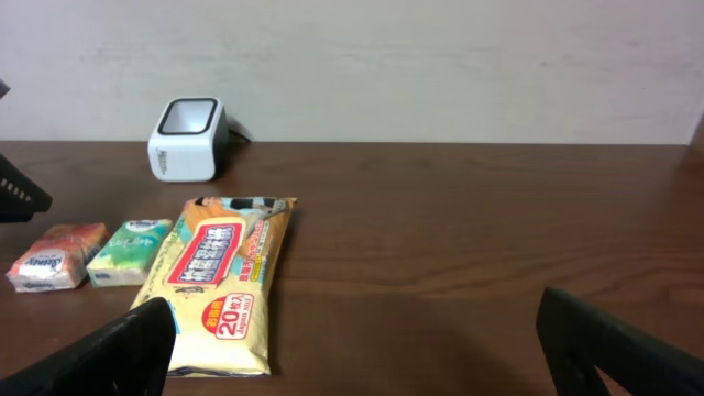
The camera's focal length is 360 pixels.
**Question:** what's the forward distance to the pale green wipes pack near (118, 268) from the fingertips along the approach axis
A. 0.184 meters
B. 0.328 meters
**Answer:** A.

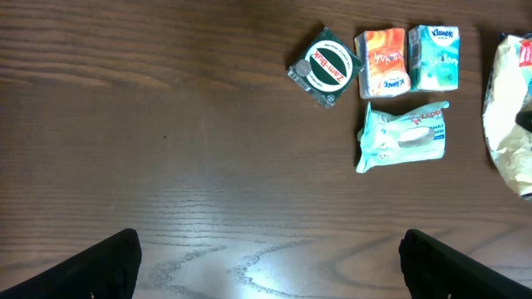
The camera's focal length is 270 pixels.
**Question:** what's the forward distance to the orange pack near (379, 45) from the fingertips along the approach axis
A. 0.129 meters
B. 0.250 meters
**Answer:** B.

